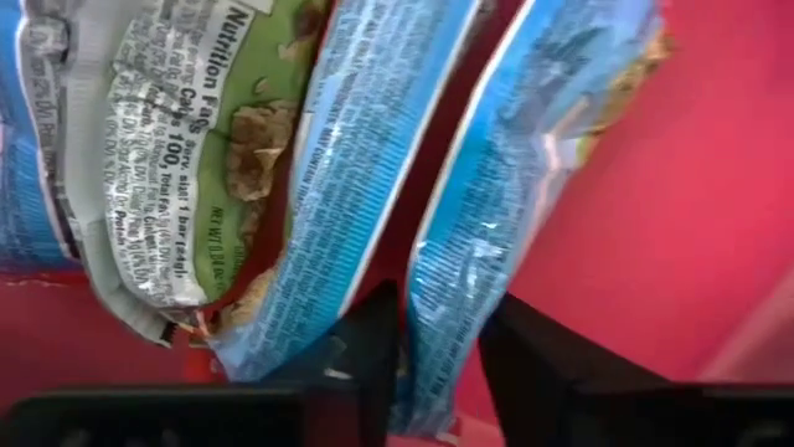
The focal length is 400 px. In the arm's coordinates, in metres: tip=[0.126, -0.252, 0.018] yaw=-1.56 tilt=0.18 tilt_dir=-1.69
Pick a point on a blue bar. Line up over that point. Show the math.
Blue bar: pixel (496, 186)
Where the gripper would land: (437, 296)
Error right in the image ~ 0.004 m
Error up in the image ~ 0.037 m
Image right, in the arm's axes = (cos(yaw), sin(yaw)) = (cos(-1.56), sin(-1.56)) = (0.011, -1.000)
Image up, in the arm's axes = (-sin(yaw), cos(yaw)) = (1.000, 0.011)
Move = error right * image right + error up * image up = 0.004 * (0.011, -1.000) + 0.037 * (1.000, 0.011) = (0.037, -0.004) m
Target = tip + move = (0.126, -0.252) + (0.037, -0.004) = (0.163, -0.256) m
Length of the move = sqrt(0.037**2 + (-0.004)**2) = 0.037 m
Lined up to begin with (within 0.02 m)? 0.037 >= 0.02, so no
